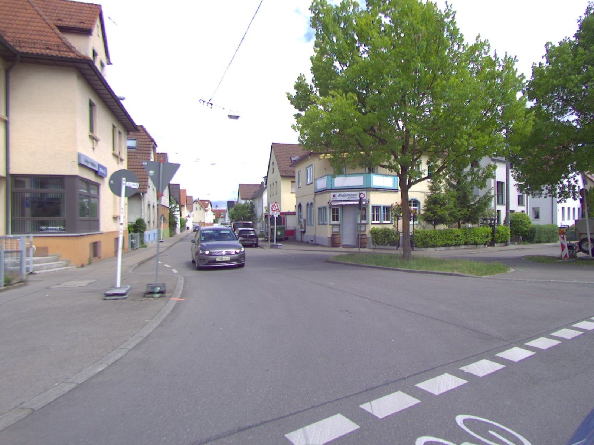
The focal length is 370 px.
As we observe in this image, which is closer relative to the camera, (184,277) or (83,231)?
(184,277)

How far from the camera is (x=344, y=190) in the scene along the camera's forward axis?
2571 cm

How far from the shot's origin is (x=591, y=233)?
1740 centimetres

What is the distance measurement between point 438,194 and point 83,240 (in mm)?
20600

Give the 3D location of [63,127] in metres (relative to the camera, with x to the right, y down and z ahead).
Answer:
(-8.74, -3.43, 14.28)

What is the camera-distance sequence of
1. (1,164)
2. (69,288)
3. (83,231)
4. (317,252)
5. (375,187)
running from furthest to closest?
(375,187), (317,252), (83,231), (1,164), (69,288)

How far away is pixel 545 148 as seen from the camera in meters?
14.4

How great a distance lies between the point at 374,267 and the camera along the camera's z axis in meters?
13.0

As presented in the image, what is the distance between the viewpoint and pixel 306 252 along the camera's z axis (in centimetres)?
2189

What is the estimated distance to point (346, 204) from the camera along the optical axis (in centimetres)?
2589

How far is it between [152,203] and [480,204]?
28.2 meters

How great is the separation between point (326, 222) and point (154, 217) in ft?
61.8

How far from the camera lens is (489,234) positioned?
28.1 metres

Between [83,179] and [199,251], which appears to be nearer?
[199,251]

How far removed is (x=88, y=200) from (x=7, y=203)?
2.79m

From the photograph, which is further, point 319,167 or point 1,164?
point 319,167

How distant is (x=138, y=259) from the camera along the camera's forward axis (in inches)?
708

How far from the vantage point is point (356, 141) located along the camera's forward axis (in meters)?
12.9

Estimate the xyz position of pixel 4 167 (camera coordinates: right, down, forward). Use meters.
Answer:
(-10.40, -1.89, 13.68)

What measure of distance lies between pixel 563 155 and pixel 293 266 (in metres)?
12.8

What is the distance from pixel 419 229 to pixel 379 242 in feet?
9.03

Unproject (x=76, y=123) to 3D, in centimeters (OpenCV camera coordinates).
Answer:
(-832, -361, 1439)

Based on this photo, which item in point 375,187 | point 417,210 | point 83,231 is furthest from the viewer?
point 417,210
